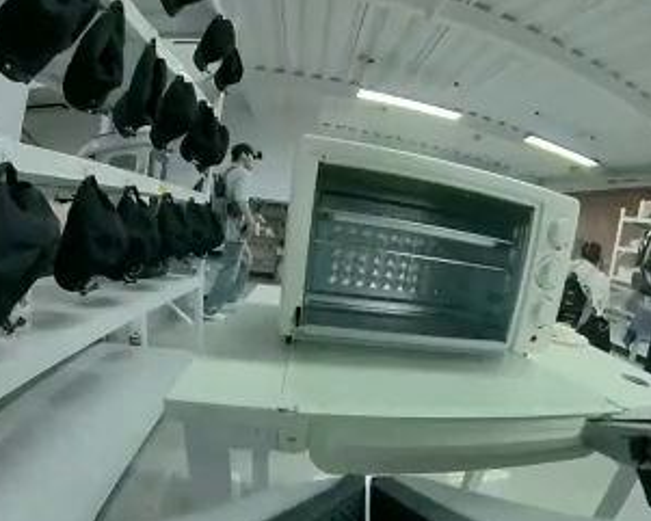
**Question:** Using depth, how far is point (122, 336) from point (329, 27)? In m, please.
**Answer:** 3.130 m

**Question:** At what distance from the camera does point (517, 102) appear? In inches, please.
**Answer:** 135.5 in

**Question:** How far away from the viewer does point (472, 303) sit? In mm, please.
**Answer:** 458 mm

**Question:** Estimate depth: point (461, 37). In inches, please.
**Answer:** 102.4 in

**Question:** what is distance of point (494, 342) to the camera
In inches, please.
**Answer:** 17.5 in

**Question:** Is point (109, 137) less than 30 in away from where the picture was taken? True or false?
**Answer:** False

